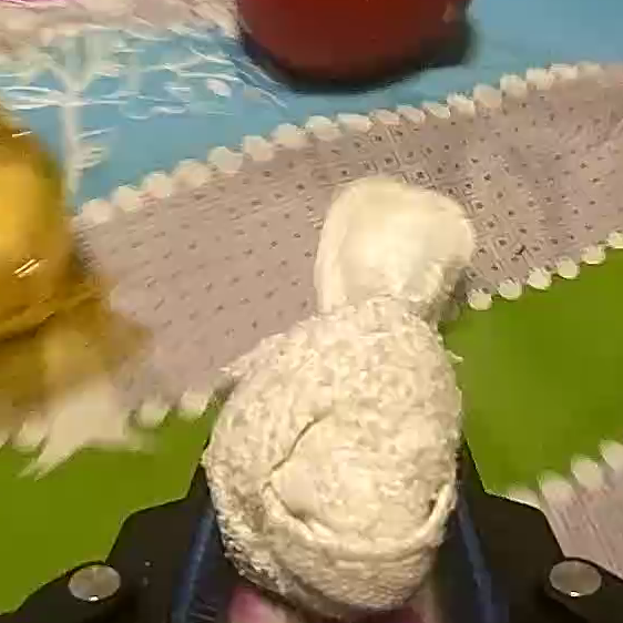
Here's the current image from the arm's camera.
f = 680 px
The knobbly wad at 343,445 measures 3.5cm across.
